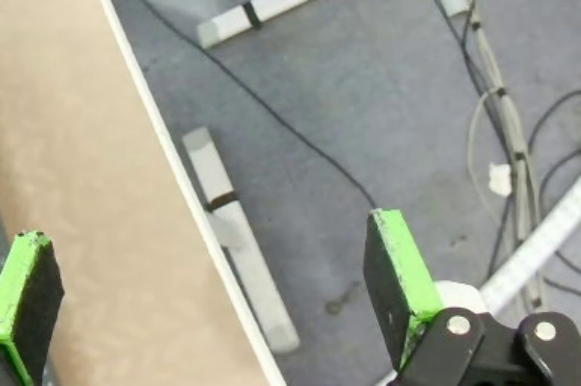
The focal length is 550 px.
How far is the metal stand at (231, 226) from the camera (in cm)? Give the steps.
Real size ≈ 52.3 cm
Opposite edges: (190, 132), (286, 352)
Size in pixels = √((286 − 190)² + (352 − 132)²) = 240 px
Distance = focal length × real size ÷ size in pixels = 550 × 52.3 ÷ 240 = 119.9 cm
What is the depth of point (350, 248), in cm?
110.0
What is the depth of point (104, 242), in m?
0.30
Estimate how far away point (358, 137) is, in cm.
115.3
